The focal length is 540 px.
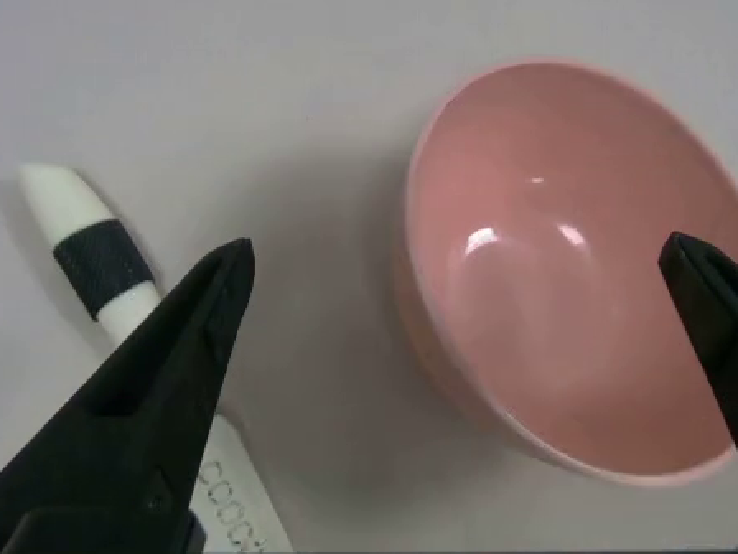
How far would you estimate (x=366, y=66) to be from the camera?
0.287m

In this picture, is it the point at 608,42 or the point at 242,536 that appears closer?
the point at 242,536

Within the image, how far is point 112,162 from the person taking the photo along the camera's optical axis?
232 mm

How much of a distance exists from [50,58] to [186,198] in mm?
85

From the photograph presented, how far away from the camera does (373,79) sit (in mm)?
284

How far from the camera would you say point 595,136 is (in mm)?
211

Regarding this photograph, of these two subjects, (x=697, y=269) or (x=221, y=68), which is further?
(x=221, y=68)

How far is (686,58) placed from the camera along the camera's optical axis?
37.5cm

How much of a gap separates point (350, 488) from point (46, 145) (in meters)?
0.180

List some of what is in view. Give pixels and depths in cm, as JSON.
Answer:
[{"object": "knife", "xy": [86, 254], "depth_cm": 19.2}, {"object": "bowl", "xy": [590, 314], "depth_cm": 22.9}]

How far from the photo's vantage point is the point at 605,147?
21.2 cm

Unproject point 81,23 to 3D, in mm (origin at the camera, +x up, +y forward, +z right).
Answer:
(112, 254, -126)

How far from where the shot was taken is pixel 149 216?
0.227 meters

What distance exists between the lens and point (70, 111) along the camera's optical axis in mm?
237

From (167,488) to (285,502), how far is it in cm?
12.4

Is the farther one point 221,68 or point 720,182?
point 221,68

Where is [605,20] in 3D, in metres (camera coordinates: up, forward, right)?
(0.181, 0.365, 0.167)

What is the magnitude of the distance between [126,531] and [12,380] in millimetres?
155
